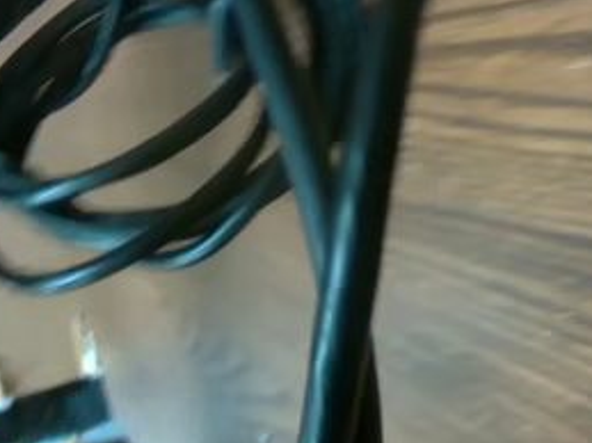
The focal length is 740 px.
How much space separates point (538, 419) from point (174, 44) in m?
0.229

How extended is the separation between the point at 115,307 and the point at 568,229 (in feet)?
1.882

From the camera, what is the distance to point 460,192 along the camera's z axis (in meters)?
0.158

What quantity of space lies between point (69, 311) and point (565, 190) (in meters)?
0.854

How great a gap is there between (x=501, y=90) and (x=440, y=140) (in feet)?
0.079

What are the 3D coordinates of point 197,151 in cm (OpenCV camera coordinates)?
(-4.1, -3.0, 32.6)

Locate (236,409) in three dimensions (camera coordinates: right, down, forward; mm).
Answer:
(-29, 96, 378)

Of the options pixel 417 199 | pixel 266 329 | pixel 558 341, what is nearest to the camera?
pixel 558 341

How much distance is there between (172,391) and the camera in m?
0.527

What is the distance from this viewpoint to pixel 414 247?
0.590ft

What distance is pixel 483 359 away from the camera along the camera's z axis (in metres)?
0.165

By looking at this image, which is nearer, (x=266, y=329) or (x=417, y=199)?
(x=417, y=199)

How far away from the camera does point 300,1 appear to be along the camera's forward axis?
0.185 metres

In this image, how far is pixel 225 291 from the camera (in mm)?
343

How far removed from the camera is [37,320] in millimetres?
902

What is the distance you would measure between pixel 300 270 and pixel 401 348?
0.061 meters

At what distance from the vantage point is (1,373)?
90.0cm

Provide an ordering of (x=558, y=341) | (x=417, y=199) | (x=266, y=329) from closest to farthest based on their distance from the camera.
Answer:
(x=558, y=341) < (x=417, y=199) < (x=266, y=329)

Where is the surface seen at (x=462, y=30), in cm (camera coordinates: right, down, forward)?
(3.3, -3.7, 14.5)

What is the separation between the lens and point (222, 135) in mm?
291

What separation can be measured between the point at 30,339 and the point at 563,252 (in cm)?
86.2
